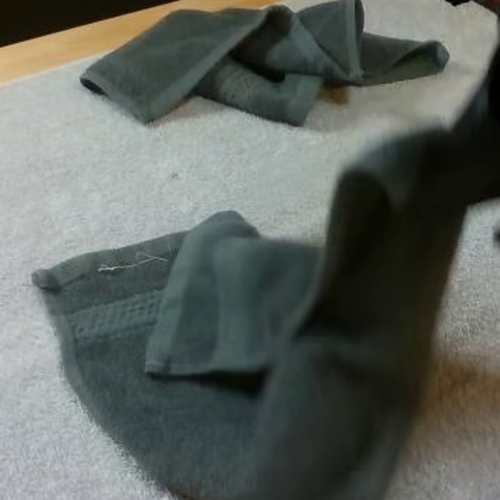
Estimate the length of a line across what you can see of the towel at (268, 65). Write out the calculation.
Physical size ≈ 28.9 cm
Edge pixels: (81, 81), (446, 50)
Size in pixels = √((446 - 81)² + (81 - 50)²) = 366 px
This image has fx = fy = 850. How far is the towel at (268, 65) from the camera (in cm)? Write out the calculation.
Distance from the camera = focal length × physical size / size in pixels = 850 × 28.9 / 366 = 67.1 cm
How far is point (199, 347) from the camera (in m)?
0.478
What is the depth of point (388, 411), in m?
0.437
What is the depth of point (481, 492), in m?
0.440
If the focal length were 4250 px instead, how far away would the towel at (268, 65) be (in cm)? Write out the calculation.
Distance from the camera = focal length × physical size / size in pixels = 4250 × 28.9 / 366 = 335.6 cm
